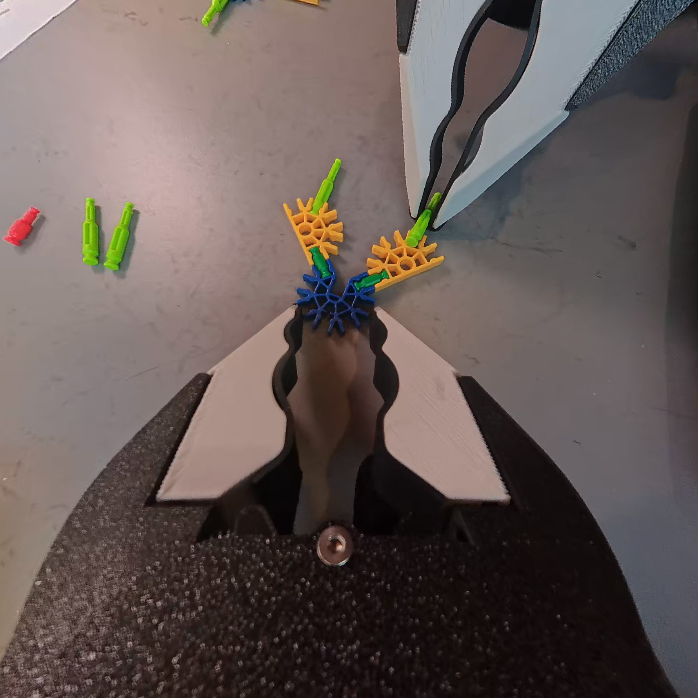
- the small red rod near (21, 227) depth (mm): 156
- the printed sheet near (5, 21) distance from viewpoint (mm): 191
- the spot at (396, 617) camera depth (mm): 45
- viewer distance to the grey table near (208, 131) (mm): 177
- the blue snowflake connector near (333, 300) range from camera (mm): 150
